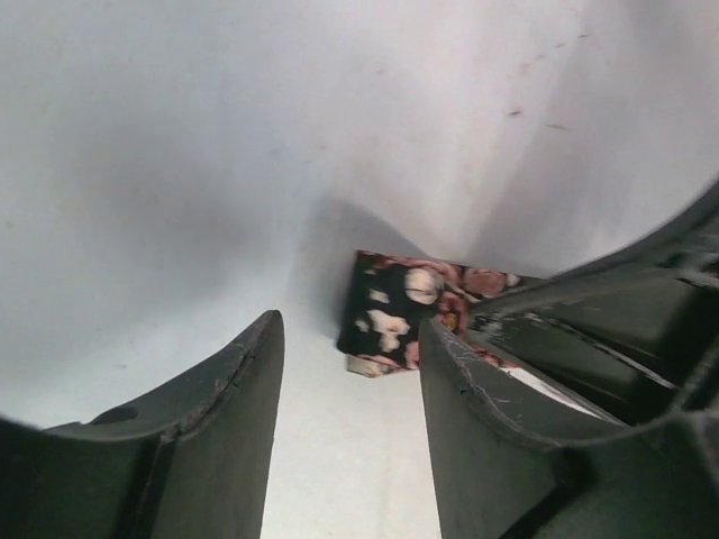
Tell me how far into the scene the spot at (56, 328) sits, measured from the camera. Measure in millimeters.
Around 136 mm.
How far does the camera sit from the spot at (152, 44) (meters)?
Estimated at 0.14 m.
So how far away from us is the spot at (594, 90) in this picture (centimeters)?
Roughly 25 cm from the viewpoint.
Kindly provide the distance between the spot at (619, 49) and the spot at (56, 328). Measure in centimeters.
Close to 29 cm.
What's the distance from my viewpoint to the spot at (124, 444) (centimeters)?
The depth is 5 cm.
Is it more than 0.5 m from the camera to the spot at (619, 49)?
no
